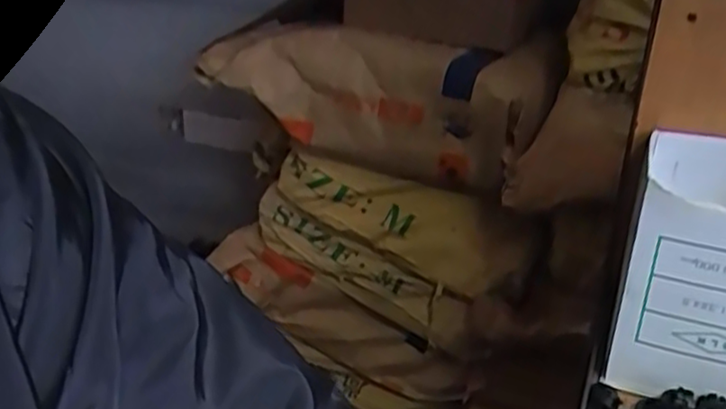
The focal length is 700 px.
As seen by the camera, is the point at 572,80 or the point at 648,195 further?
the point at 572,80

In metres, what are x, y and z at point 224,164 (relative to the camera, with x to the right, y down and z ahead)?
(-0.362, -0.105, 1.822)

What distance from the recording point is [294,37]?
1.04 metres

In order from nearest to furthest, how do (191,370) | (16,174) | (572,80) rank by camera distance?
(16,174) < (191,370) < (572,80)

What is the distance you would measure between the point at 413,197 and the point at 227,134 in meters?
0.85

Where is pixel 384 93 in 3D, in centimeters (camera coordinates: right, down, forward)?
(3.1, -16.1, 100.8)

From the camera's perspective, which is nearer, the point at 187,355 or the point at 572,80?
the point at 187,355

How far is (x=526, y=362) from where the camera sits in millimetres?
1032

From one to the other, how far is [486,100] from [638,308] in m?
0.51

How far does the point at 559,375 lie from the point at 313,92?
0.55 meters

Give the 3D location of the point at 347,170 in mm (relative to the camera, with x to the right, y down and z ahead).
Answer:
(-25, -55, 1125)

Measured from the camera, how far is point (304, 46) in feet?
3.43

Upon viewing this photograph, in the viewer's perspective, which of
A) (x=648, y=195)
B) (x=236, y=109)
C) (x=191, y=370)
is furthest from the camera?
(x=236, y=109)

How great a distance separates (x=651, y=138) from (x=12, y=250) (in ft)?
1.24

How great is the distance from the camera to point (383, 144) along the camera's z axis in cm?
102.9

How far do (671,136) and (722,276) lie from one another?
96 mm

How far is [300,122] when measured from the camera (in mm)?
1054

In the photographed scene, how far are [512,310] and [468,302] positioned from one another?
6.7 centimetres

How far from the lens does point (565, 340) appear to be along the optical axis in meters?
1.01

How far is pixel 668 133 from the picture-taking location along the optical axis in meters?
0.46

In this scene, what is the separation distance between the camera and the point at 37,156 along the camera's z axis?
22.8 cm

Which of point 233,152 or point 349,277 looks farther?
point 233,152

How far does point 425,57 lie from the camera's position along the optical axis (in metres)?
0.97
